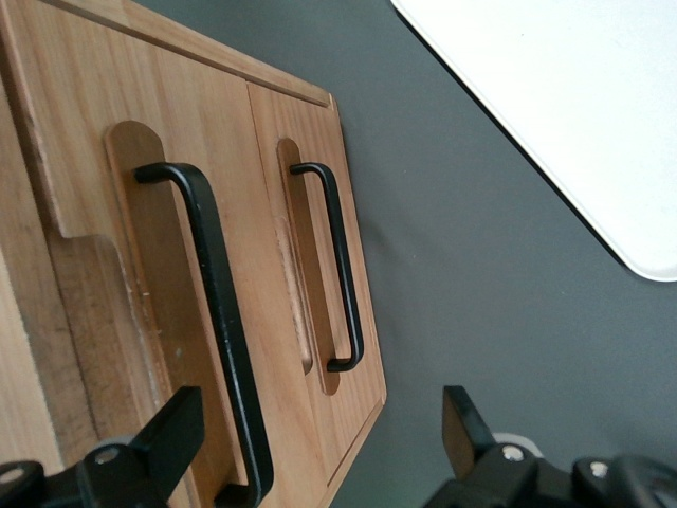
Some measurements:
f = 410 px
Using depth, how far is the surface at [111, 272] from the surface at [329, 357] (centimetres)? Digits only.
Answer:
20.5
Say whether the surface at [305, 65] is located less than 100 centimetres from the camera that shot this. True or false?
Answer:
True
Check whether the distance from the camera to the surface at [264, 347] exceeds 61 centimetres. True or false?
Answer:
False
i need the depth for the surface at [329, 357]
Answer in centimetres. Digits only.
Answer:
34.0
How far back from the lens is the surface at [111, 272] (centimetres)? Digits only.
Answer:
17.2
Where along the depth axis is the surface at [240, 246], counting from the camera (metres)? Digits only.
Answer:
0.251
